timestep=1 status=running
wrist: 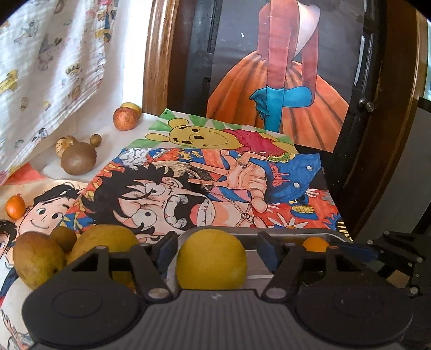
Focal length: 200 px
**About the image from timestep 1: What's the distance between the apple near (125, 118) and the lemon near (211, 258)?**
41.4cm

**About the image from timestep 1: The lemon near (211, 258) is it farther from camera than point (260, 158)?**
no

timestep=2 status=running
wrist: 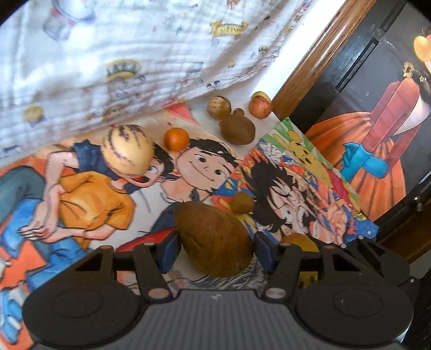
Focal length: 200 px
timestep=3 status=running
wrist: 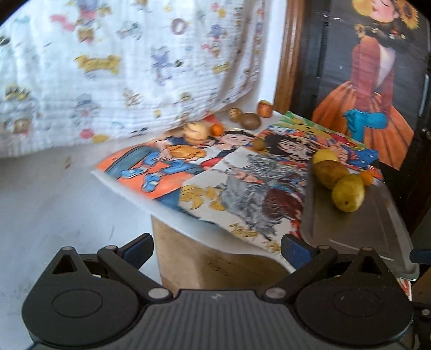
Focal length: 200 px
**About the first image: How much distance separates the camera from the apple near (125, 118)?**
41.7cm

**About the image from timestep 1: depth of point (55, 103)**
23.6cm

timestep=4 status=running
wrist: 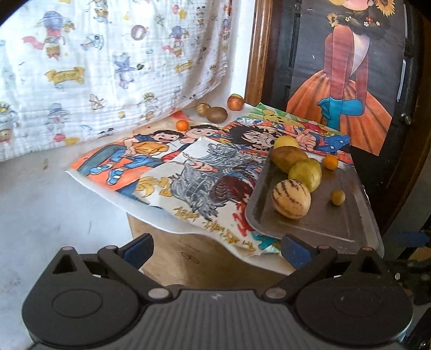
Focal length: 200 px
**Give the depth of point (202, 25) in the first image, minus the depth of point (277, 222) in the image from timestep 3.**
33.6cm

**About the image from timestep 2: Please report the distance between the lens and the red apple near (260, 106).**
48.0cm

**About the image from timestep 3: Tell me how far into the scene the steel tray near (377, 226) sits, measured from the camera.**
24.2cm

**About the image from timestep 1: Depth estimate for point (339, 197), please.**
90.0cm

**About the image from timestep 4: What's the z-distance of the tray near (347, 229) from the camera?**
24.0cm

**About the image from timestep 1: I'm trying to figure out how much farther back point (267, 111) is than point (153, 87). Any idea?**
23.3cm

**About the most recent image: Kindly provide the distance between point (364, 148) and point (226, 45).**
87.0cm

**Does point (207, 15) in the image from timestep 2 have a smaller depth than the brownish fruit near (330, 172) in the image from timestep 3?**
yes

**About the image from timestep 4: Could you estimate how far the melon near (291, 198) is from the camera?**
22.8cm

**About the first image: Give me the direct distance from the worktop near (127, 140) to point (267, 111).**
55.0cm

